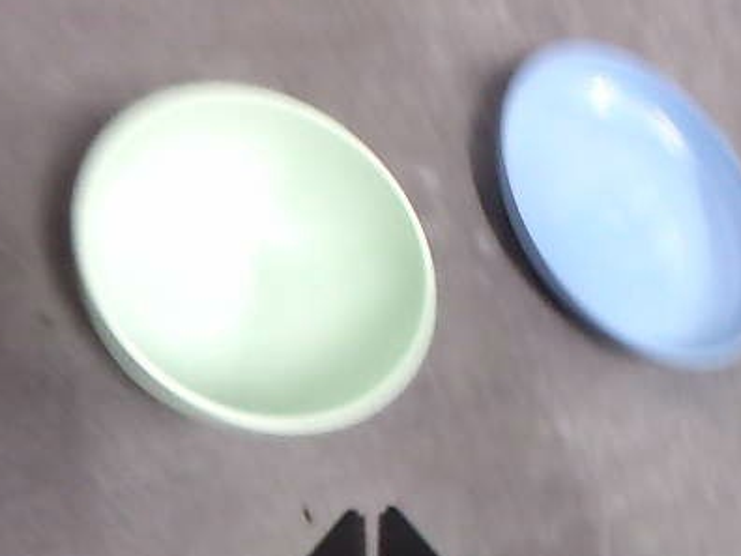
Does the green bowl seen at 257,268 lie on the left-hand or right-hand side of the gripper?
Left, that's it.
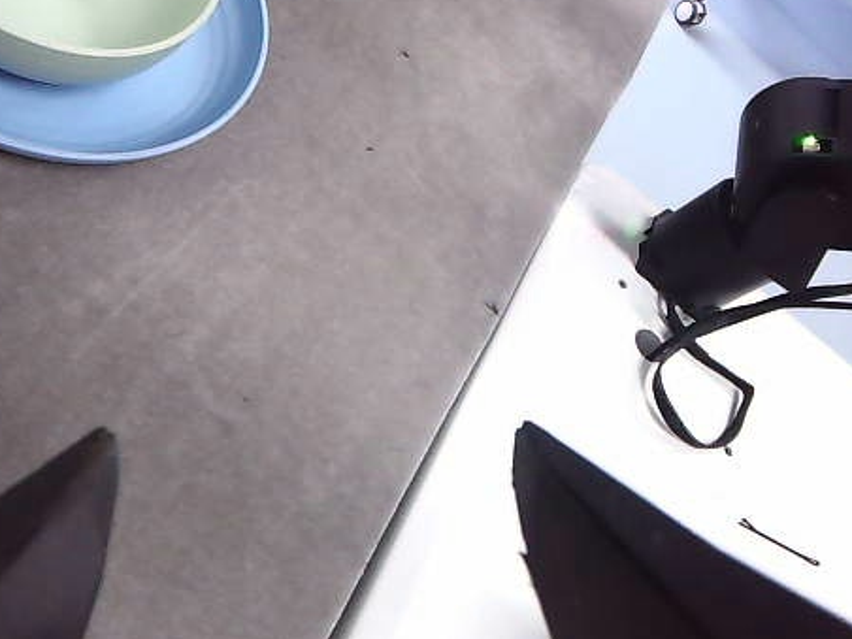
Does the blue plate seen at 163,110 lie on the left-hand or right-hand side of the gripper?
Left, that's it.
